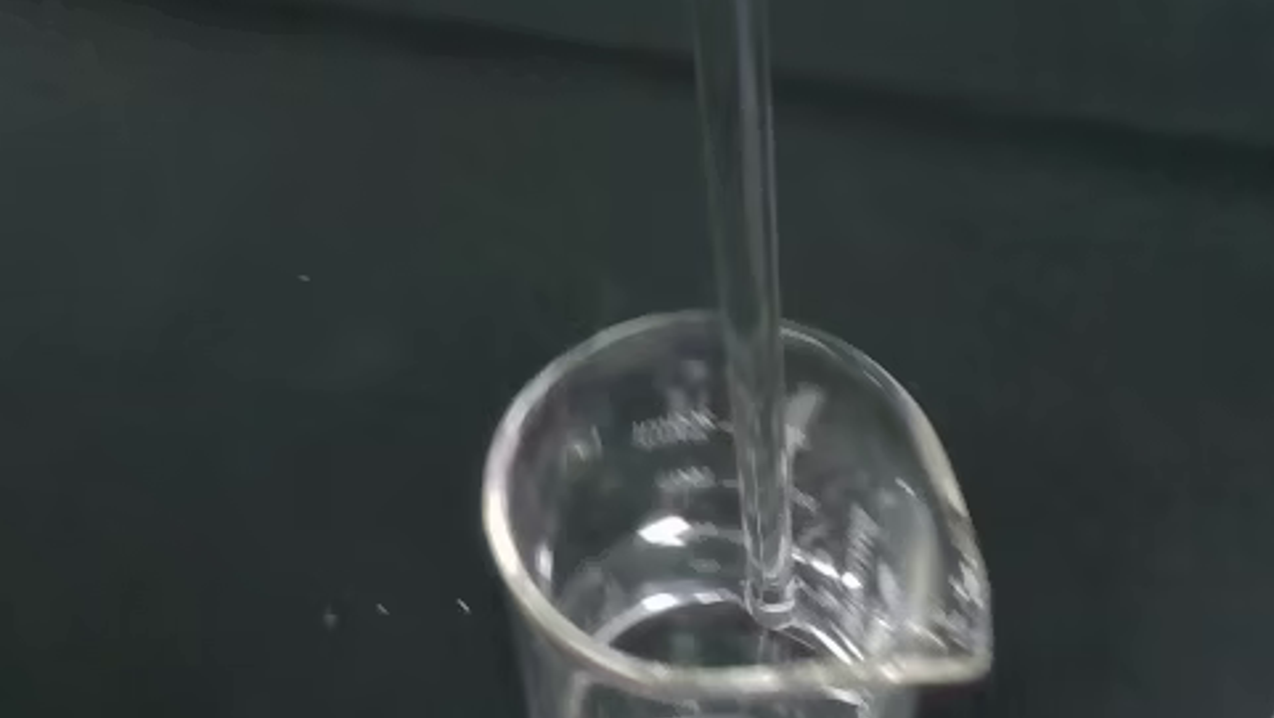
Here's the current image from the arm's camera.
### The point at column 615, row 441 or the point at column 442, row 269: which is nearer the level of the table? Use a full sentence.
Of the point at column 615, row 441 and the point at column 442, row 269, the point at column 442, row 269 is lower.

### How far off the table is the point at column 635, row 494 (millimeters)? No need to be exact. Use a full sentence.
Measured up from the table, the point at column 635, row 494 is at 51 mm.

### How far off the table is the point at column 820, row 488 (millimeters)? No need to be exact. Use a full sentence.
Relative to the table, the height of the point at column 820, row 488 is 60 mm.

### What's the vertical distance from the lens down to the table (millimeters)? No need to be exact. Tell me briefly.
The lens's height over the table is 299 mm.

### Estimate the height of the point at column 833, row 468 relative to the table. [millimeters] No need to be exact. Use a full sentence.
Relative to the table, the height of the point at column 833, row 468 is 67 mm.

